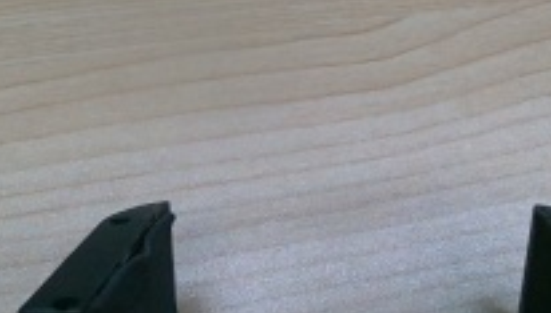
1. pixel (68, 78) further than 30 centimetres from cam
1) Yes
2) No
2
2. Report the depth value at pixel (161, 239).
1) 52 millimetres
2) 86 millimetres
2
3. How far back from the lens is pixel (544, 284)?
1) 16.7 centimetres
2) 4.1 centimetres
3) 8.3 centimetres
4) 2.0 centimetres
3
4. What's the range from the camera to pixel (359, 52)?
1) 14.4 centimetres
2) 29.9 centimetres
1
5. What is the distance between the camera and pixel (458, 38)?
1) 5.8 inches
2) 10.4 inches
1
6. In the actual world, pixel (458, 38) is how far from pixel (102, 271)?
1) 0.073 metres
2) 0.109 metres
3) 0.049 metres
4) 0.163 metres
2
